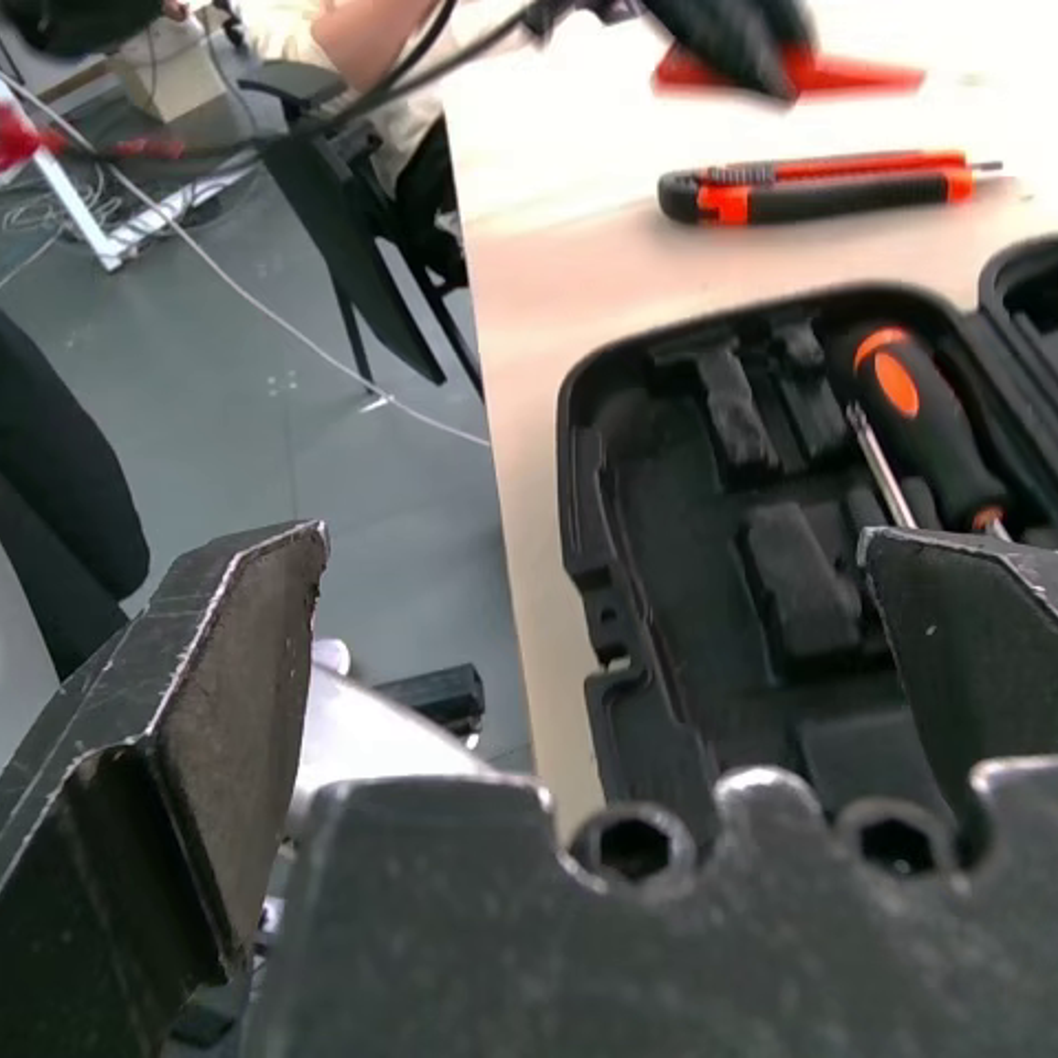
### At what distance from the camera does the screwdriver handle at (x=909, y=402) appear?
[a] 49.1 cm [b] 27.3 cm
b

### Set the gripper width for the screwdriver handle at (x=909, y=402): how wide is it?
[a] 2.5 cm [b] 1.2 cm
a

